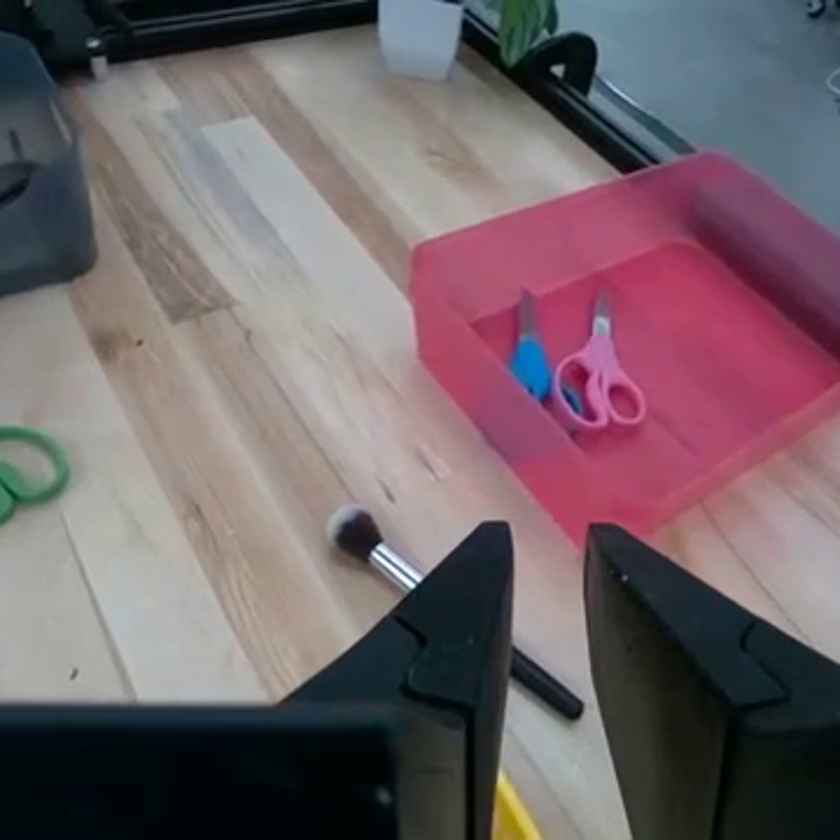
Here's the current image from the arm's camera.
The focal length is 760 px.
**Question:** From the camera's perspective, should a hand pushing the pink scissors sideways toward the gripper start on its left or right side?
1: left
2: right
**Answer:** 2

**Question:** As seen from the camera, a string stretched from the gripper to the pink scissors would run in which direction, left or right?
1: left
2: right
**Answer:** 2

